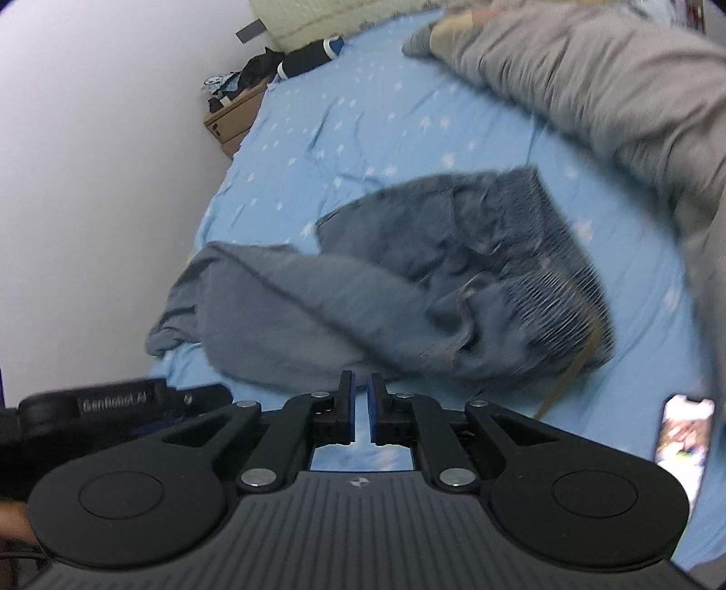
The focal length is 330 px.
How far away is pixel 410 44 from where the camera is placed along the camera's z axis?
79.4 centimetres

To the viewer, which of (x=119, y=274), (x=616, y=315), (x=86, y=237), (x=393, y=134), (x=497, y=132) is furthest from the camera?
(x=119, y=274)

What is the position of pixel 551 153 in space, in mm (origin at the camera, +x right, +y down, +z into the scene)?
(311, -236, 451)

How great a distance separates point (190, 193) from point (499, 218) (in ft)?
4.711

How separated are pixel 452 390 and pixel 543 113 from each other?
1.483ft

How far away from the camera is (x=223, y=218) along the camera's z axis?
2.698 ft

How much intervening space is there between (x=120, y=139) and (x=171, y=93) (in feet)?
1.377

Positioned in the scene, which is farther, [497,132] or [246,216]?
[246,216]

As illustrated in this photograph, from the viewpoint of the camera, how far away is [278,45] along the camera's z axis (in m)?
1.356

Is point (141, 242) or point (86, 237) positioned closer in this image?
point (86, 237)

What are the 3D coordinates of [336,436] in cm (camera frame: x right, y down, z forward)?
(-0.7, 3.9, 8.9)

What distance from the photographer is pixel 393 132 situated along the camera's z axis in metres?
0.668

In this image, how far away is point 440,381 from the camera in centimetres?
33.3

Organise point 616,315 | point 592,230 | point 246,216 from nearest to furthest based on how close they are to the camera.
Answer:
1. point 616,315
2. point 592,230
3. point 246,216

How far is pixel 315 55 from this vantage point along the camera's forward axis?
1185mm

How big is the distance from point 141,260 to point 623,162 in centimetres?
143.7

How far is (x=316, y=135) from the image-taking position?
2.693 feet

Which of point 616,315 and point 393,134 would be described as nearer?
point 616,315

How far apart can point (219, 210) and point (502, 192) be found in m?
0.745

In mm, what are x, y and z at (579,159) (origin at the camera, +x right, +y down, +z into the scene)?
(347, -220, 421)

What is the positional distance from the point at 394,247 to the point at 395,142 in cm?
32.4

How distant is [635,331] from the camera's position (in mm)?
287

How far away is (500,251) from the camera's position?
363mm
